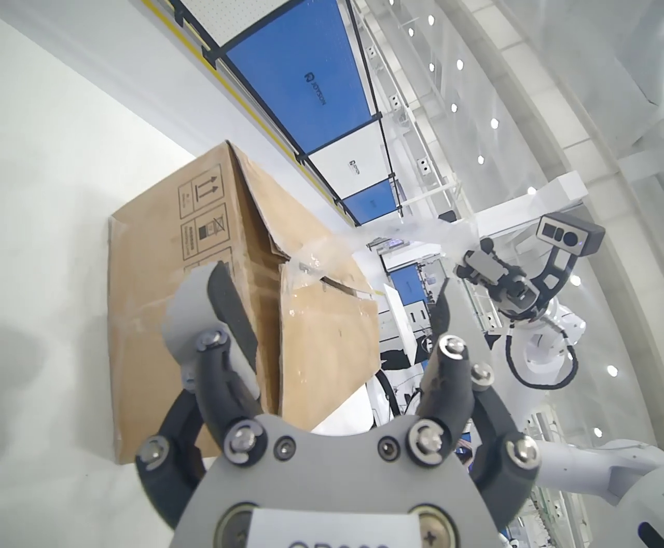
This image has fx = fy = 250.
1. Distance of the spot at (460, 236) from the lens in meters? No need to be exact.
Roughly 0.3 metres from the viewpoint.
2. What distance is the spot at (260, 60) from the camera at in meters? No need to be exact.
Looks like 1.9 metres.
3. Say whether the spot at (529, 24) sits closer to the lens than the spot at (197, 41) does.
Nope
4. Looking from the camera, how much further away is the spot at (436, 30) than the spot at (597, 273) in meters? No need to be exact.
My estimate is 1.3 metres.
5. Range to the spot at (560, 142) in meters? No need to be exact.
Close to 4.0 metres.
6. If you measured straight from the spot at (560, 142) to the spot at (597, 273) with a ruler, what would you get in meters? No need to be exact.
2.4 metres
